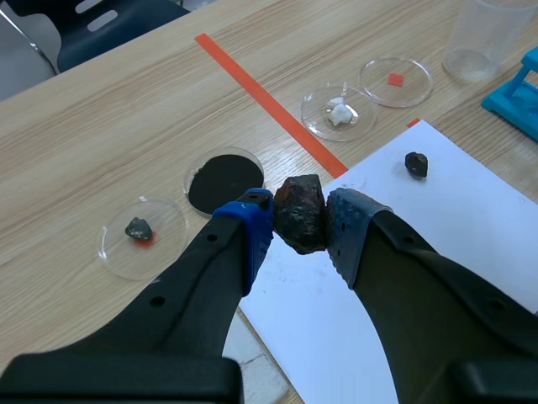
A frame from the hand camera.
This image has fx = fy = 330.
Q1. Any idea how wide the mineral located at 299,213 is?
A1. 2.2 cm or so.

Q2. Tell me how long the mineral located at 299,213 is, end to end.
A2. 3.4 cm.

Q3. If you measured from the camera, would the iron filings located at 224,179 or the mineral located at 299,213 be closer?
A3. It's the mineral.

